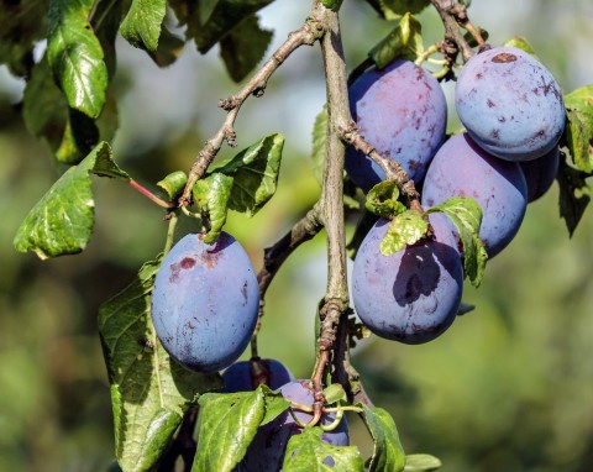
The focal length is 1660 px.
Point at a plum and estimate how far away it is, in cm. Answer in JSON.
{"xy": [205, 302], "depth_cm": 52.2}
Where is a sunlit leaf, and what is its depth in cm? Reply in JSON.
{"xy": [467, 234], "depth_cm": 52.5}
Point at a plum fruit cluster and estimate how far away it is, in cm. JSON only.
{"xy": [450, 171], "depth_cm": 57.2}
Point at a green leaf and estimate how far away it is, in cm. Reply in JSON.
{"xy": [67, 209], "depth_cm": 51.7}
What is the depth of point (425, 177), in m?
0.589
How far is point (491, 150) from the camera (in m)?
0.571
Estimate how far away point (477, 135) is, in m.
0.569
